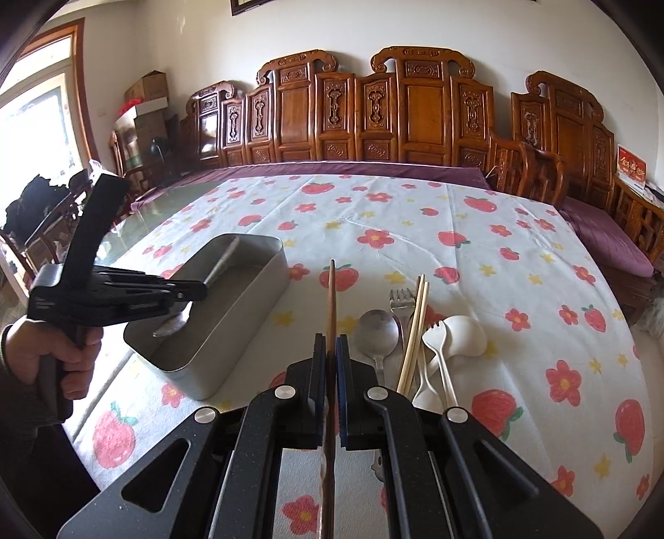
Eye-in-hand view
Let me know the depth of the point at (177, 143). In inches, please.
Its depth is about 62 in.
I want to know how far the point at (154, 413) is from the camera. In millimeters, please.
It's roughly 188 mm from the lens.
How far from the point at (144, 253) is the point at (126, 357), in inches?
Straight line: 12 in.
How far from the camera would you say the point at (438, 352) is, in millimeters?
I'd say 205 mm.
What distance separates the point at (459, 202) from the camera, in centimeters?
Depth: 48 cm.
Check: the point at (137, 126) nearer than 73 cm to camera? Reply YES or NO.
NO.
